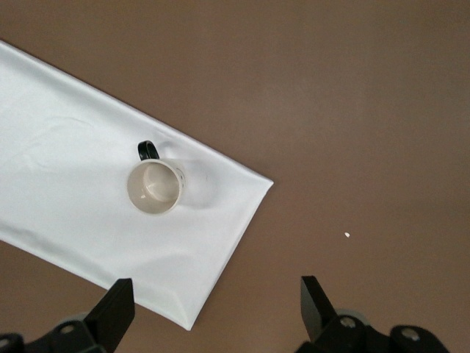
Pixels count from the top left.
If the camera panned left, would the mug's distance from the centre of the view grow?
A. no
B. yes
A.
With a left-right mirroring error, which side of the gripper would the mug show up on in the camera image, left or right?
A. right
B. left
A.
